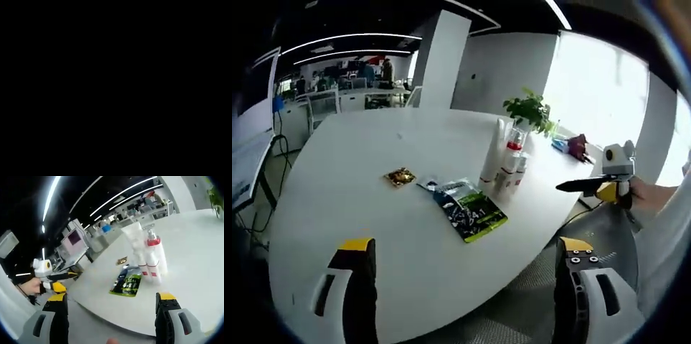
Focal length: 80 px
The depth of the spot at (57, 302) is 0.072 metres.
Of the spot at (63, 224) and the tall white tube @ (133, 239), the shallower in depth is the tall white tube @ (133, 239).
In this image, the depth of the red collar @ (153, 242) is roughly 0.189 metres.
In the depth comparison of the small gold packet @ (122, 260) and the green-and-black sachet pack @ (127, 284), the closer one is the green-and-black sachet pack.
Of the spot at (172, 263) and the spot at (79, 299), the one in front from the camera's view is the spot at (172, 263).
